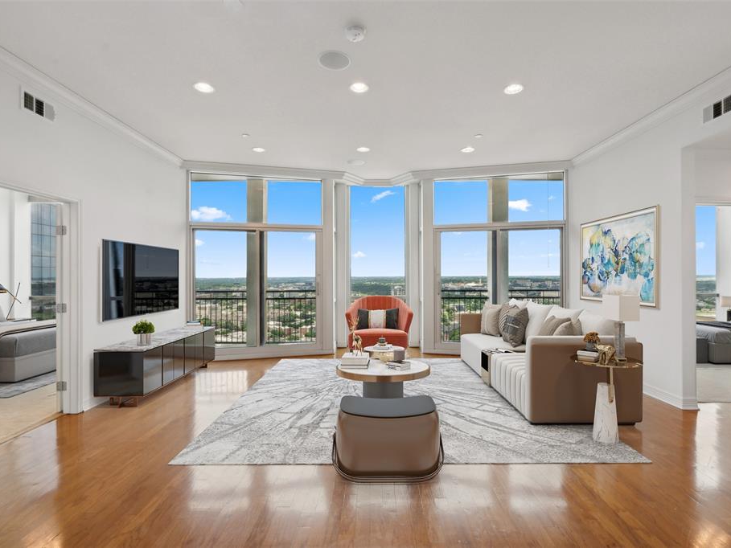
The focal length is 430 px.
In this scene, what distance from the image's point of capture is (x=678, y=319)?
402 cm

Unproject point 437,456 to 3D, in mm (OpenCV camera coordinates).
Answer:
(446, 1135, 2636)

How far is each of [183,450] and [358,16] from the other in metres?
3.19

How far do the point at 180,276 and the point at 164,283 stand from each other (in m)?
0.56

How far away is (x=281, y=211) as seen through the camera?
681 cm

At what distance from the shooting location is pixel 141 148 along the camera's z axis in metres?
5.21

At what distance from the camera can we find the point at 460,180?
22.3 ft

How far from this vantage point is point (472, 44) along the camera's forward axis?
302cm

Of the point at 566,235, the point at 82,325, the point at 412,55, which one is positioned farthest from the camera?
the point at 566,235

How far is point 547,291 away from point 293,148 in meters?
4.21

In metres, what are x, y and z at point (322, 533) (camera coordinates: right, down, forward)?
(-0.21, 1.26, 2.08)

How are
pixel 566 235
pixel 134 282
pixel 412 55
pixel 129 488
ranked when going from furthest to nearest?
pixel 566 235 → pixel 134 282 → pixel 412 55 → pixel 129 488

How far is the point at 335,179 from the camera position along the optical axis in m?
6.91

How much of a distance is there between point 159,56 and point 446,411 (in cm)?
371

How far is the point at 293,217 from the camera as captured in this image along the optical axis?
686 cm

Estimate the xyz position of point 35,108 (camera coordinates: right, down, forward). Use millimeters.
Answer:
(-2692, -1358, 3593)

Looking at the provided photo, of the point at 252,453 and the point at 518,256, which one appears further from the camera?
the point at 518,256

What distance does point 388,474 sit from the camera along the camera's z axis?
2573 mm

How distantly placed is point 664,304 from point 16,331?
23.6 feet

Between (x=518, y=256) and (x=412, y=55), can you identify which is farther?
(x=518, y=256)

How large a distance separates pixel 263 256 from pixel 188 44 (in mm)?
3907

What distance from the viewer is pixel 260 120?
4578 millimetres
